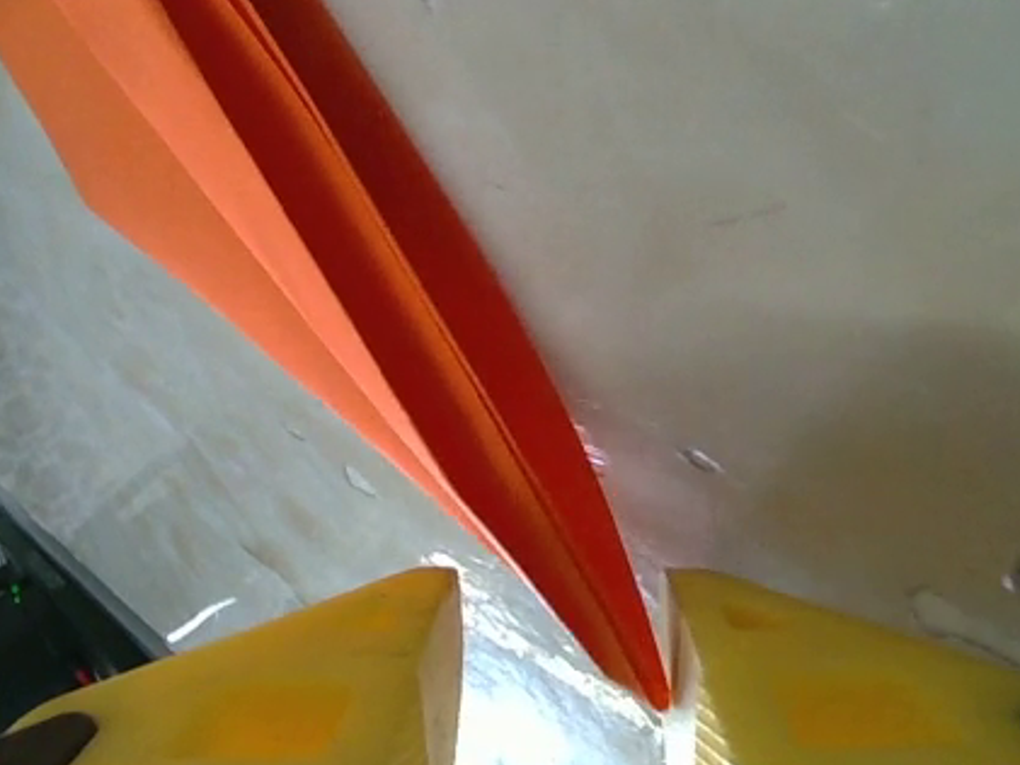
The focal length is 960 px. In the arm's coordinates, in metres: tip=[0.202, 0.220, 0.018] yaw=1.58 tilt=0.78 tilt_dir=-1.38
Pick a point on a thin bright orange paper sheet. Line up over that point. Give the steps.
Thin bright orange paper sheet: pixel (211, 112)
Spot straight below the gripper: (570, 606)
Offset right in the picture ~ -0.049 m
Offset up in the picture ~ 0.038 m
Picture right, in the arm's axes = (cos(yaw), sin(yaw)) = (cos(1.58), sin(1.58)) = (-0.009, 1.000)
Picture up, in the arm's axes = (-sin(yaw), cos(yaw)) = (-1.000, -0.009)
Move = offset right * picture right + offset up * picture up = -0.049 * (-0.009, 1.000) + 0.038 * (-1.000, -0.009) = (-0.038, -0.049) m
Goal = tip + move = (0.202, 0.220) + (-0.038, -0.049) = (0.164, 0.171) m
Length of the move = sqrt((-0.038)**2 + (-0.049)**2) = 0.062 m
Lined up to begin with (within 0.02 m)? 0.062 >= 0.02, so no
